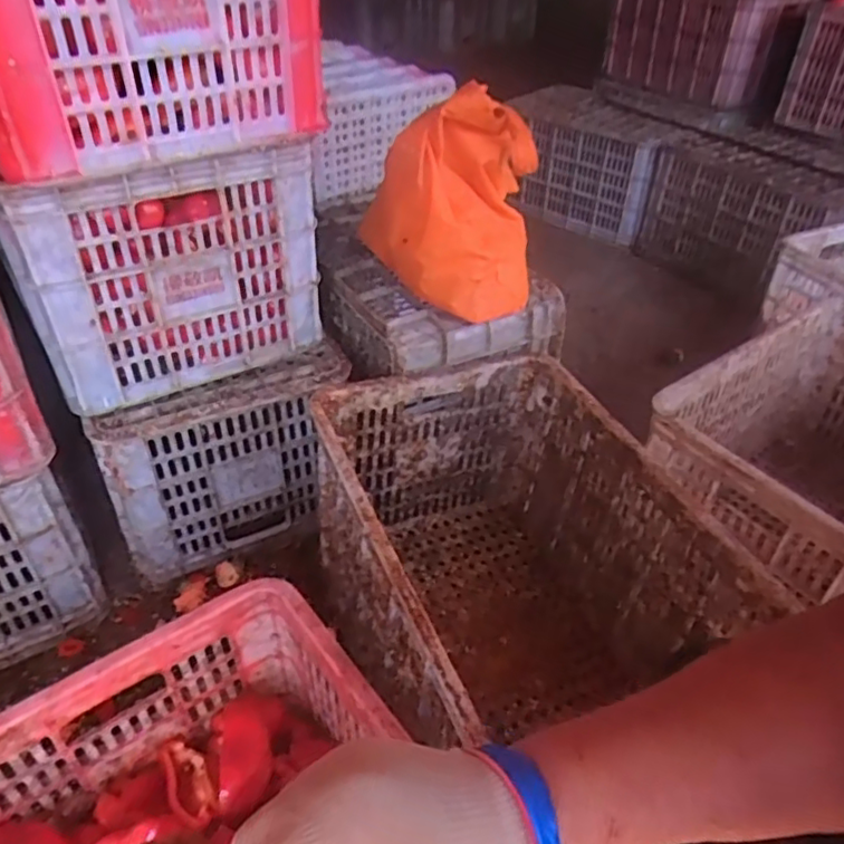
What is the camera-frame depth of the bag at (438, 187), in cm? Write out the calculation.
Edges: (473, 80), (473, 323)
Actual span parallel to the image plane ~ 31.6 cm
Span in the image = 323 - 80 = 243 px
Focal length ~ 680 px
Depth = focal length * actual span / span in the image = 680 * 31.6 / 243 = 88.4 cm
